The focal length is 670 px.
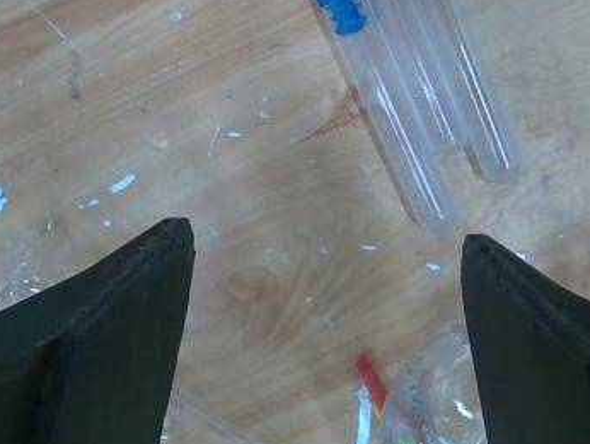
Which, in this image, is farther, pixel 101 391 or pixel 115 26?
pixel 115 26

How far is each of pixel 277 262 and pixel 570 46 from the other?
0.372ft

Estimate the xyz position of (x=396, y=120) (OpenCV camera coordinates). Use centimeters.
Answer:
(3.2, -3.2, 20.4)

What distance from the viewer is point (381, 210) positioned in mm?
208

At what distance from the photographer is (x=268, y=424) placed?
21.9cm

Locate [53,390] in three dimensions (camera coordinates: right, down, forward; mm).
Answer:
(-28, 19, 80)

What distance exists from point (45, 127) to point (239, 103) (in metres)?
0.06

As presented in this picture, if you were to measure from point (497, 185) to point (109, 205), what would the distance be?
0.397ft

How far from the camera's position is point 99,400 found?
0.315 ft

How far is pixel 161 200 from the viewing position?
0.21m

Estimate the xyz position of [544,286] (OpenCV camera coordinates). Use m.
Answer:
(0.041, 0.010, 0.108)

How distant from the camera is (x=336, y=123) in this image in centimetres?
20.5

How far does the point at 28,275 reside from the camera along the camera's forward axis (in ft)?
0.71

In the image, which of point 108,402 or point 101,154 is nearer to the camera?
point 108,402

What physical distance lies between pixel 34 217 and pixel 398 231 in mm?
114

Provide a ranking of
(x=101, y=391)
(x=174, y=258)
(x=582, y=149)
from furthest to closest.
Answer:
(x=582, y=149)
(x=174, y=258)
(x=101, y=391)

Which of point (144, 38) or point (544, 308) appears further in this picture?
point (144, 38)

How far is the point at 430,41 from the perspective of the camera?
198mm

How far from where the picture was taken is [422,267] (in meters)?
0.21

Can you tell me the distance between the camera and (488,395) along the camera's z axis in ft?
0.41

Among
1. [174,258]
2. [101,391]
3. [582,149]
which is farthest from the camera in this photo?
[582,149]

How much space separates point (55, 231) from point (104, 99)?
0.04 m

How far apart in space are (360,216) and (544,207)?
0.06 meters
